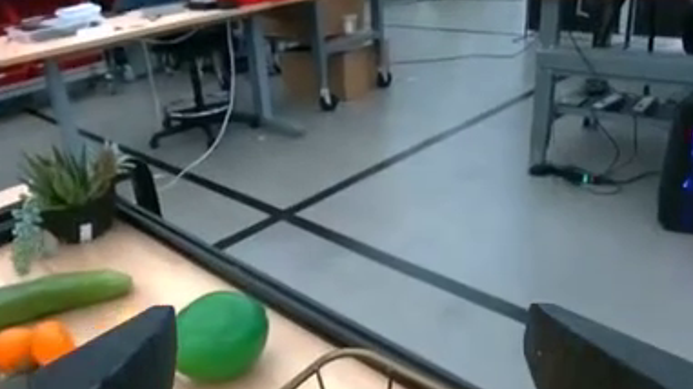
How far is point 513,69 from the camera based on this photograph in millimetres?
4255

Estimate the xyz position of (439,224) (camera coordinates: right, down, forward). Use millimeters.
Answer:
(364, 123, 2382)

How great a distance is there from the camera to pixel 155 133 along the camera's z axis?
3471 millimetres

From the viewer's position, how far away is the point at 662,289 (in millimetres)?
1933

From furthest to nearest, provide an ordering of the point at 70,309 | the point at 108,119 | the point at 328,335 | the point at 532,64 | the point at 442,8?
the point at 442,8, the point at 532,64, the point at 108,119, the point at 70,309, the point at 328,335

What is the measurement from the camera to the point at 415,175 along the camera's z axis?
2818 mm

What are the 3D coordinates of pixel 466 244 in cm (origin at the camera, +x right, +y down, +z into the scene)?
(44.4, 19.1, 224.4)

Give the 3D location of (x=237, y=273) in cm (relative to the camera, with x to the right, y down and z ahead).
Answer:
(-11.0, 7.9, 57.6)

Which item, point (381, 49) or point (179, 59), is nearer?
point (179, 59)

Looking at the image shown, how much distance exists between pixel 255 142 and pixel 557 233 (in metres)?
1.745

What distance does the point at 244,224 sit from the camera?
2466mm

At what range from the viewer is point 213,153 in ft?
10.546

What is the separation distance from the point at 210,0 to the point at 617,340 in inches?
125.11

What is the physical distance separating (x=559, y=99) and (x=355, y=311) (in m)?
1.613

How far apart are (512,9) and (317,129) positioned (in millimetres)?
3227

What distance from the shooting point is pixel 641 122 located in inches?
111.64

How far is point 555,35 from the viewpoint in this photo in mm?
2596

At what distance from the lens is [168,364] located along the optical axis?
0.312 ft

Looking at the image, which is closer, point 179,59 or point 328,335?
point 328,335

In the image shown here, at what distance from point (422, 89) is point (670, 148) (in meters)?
1.970

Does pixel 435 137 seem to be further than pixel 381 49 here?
No

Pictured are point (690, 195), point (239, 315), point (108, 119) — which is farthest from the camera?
point (108, 119)

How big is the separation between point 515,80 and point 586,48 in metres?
1.448
